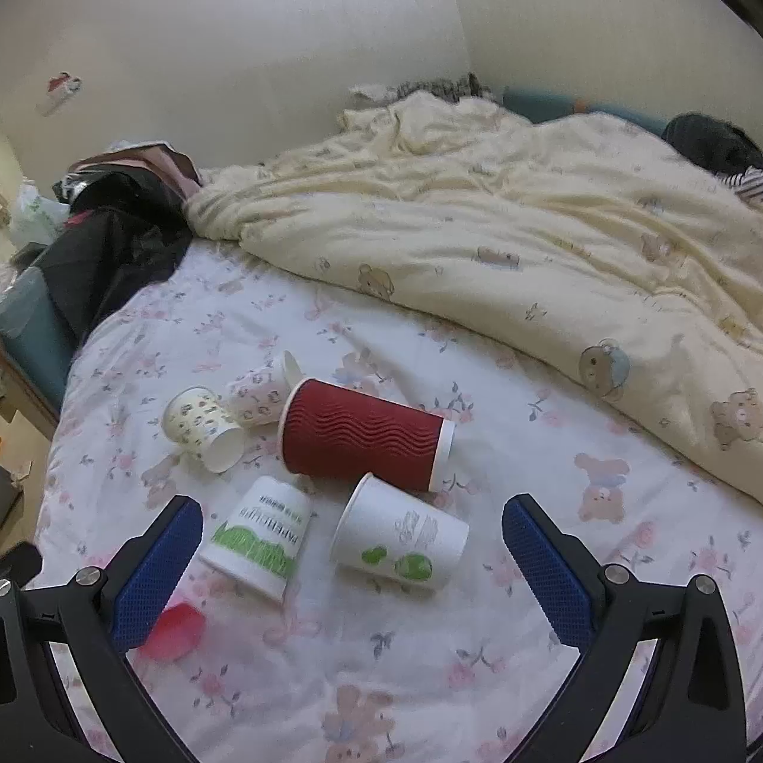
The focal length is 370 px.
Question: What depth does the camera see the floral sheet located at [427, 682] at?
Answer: 7 inches.

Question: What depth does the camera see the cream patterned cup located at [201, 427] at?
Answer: 13 inches.

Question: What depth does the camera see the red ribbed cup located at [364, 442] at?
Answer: 11 inches.

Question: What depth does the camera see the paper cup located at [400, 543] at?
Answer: 9 inches.

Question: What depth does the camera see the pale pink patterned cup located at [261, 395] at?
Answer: 13 inches.

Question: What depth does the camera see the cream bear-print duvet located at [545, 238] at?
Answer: 15 inches.

